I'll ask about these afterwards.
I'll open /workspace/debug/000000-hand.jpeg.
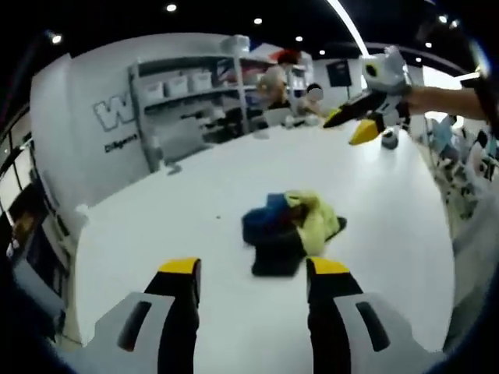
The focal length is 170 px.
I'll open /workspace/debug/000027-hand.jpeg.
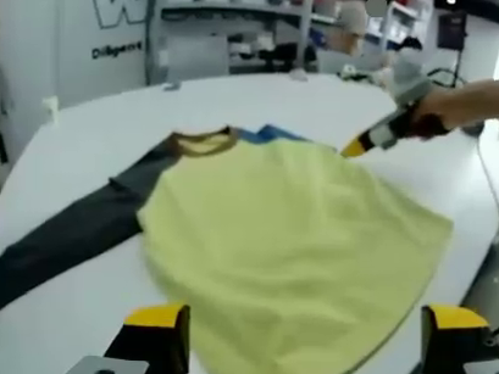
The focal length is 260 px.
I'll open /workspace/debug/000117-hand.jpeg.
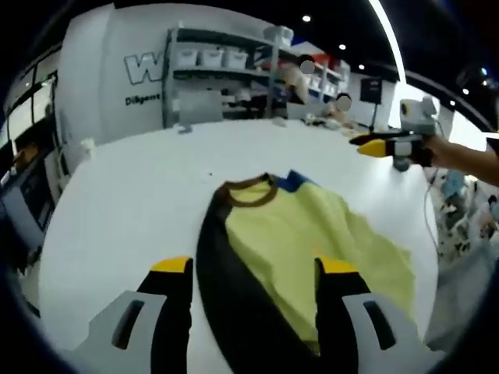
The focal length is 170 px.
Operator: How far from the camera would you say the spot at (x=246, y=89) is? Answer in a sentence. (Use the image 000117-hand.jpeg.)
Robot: The camera is separated from the spot at (x=246, y=89) by 2.45 m.
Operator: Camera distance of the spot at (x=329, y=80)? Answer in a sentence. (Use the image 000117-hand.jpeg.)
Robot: The estimated depth of the spot at (x=329, y=80) from the camera is 3.03 m.
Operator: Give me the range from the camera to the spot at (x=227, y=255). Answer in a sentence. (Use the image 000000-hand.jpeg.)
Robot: The spot at (x=227, y=255) sits 0.30 m from the camera.
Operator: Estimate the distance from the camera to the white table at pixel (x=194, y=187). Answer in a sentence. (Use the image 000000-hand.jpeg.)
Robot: The camera is separated from the white table at pixel (x=194, y=187) by 0.56 m.
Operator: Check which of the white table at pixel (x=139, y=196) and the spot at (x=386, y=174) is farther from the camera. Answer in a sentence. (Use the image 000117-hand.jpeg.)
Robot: Looking at the white table at pixel (x=139, y=196) and the spot at (x=386, y=174), the one further back is the spot at (x=386, y=174).
